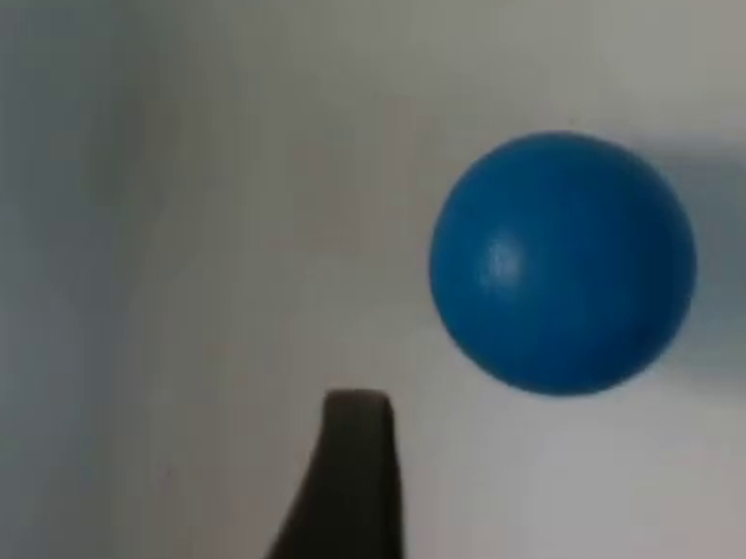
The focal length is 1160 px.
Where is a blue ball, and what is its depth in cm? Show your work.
Location: (563, 252)
Edges: (430, 264), (695, 264)
Apparent span = 695 − 430 = 265 px
Physical span ≈ 4.3 cm
Depth = focal length × physical span / apparent span = 1160 × 4.3 / 265 = 18.8 cm
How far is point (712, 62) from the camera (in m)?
0.219
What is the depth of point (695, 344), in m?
0.224
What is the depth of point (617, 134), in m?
0.221
